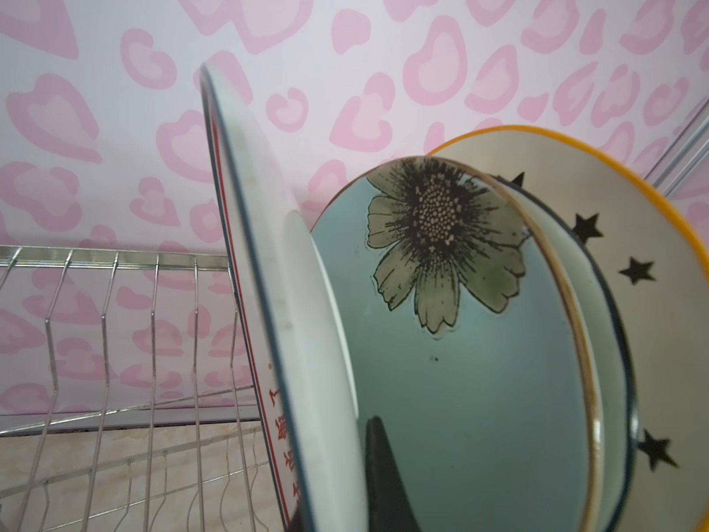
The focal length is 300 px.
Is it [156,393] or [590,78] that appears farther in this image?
[156,393]

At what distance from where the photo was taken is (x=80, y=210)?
286 millimetres

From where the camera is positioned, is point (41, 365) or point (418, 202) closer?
point (418, 202)

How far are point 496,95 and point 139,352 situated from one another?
0.532 m

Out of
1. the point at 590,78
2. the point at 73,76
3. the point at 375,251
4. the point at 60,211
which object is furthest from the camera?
the point at 590,78

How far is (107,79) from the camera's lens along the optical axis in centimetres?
24.3

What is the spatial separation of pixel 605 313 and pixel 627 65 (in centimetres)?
42.4

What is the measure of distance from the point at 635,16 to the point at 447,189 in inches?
15.77

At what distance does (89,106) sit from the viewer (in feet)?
0.813

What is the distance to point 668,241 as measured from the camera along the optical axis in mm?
105

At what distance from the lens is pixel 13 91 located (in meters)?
0.230

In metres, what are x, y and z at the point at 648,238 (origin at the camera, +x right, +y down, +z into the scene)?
(0.108, -0.010, 0.110)

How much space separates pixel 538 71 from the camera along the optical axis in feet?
1.104

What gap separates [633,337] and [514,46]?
1.057 feet

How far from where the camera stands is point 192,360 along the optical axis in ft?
1.384

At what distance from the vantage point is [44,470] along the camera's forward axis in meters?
0.344

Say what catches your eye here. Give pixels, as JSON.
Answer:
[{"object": "dish rack", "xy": [65, 257]}, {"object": "sunburst plate", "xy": [278, 276]}]

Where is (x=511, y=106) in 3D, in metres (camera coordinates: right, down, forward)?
(0.183, -0.175, 0.350)
